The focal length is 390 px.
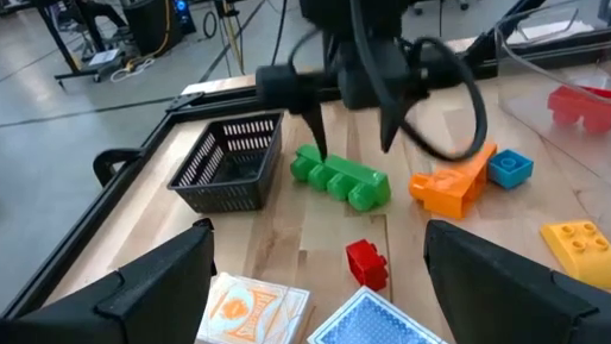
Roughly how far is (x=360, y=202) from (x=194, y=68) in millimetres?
3752

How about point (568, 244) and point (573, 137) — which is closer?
point (568, 244)

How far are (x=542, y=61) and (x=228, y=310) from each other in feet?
1.820

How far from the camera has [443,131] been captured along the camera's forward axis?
0.502m

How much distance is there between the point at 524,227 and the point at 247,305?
0.836 ft

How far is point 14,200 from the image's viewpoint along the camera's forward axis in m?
2.446

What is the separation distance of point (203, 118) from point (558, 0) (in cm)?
56.6

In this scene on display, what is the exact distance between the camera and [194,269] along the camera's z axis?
0.086 m

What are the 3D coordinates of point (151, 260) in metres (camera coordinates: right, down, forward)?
(-0.032, 0.018, 0.078)

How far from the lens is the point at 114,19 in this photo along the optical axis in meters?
4.728

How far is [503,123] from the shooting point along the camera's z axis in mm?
488

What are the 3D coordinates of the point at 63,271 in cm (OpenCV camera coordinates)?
(-27.6, 11.4, 42.5)

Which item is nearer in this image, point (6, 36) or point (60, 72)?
point (60, 72)

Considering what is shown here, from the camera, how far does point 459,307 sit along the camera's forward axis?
0.091 m

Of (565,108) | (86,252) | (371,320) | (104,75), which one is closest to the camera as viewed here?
(371,320)

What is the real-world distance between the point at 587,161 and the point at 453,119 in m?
0.163

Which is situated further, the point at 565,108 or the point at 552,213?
the point at 565,108

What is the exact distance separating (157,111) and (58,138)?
34.38 inches

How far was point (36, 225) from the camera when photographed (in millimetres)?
2148

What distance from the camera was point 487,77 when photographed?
586 mm

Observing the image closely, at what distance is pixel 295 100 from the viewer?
350 millimetres

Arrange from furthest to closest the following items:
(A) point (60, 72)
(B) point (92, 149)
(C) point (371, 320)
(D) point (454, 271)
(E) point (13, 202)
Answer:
(A) point (60, 72) > (B) point (92, 149) > (E) point (13, 202) > (C) point (371, 320) > (D) point (454, 271)

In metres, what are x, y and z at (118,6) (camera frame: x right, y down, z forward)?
(-2.488, -2.196, 4.955)
